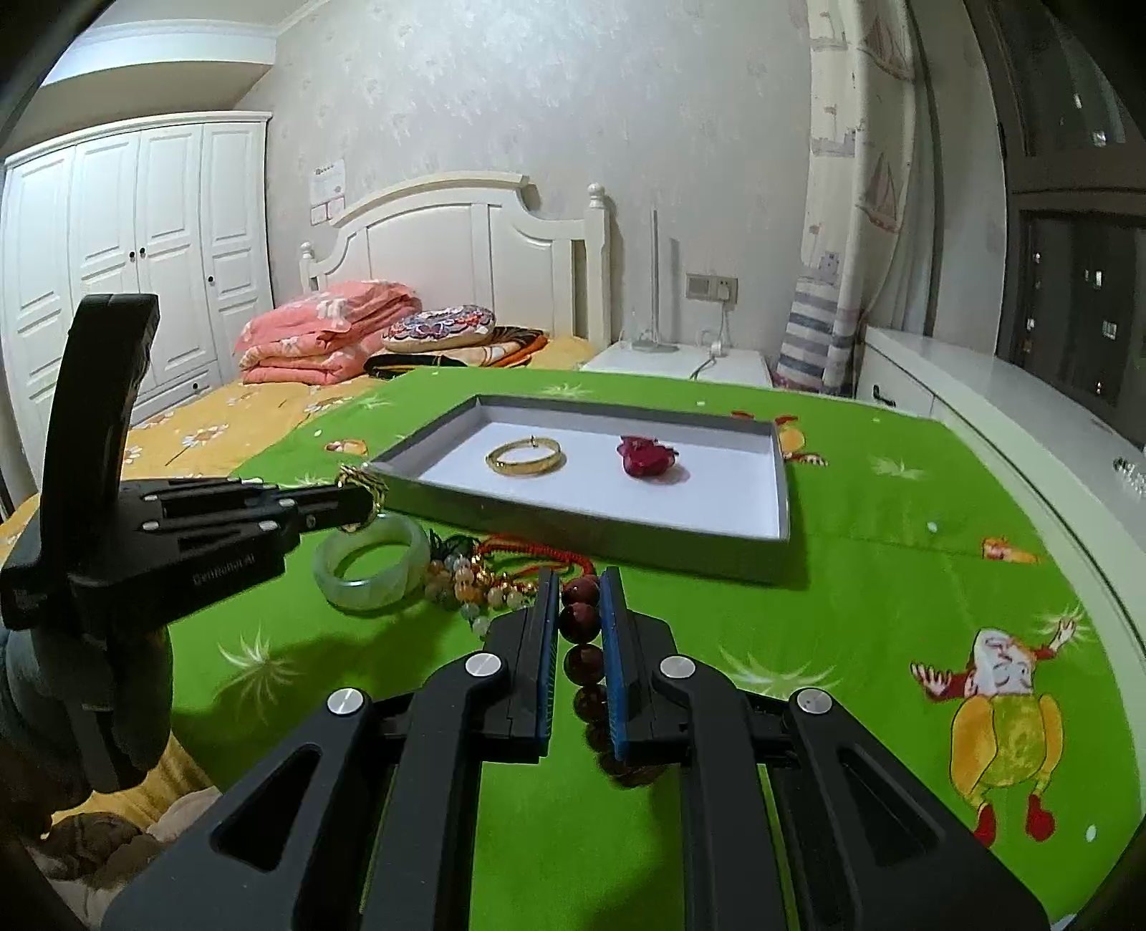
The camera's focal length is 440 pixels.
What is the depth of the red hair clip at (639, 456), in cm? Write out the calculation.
Real size ≈ 4.3 cm
Opposite edges: (618, 453), (674, 463)
Size in pixels = √((674 − 618)² + (463 − 453)²) = 57 px
Depth = focal length × real size / size in pixels = 440 × 4.3 / 57 = 33.2 cm
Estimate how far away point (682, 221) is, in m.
1.251
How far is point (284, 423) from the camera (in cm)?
98.6
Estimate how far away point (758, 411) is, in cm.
45.9
